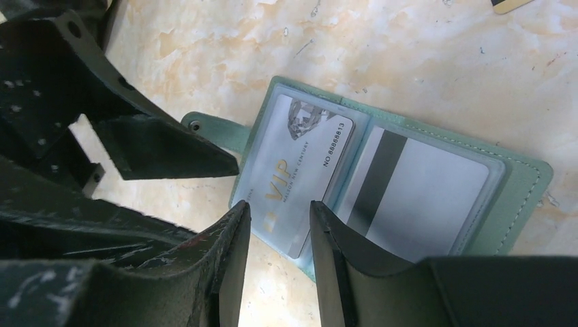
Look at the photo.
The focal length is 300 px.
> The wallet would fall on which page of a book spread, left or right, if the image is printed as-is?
Right
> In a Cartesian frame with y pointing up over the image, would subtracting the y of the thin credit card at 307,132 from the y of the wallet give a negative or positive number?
Negative
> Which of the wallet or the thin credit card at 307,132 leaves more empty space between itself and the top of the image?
The wallet
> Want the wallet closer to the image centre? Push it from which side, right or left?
Right
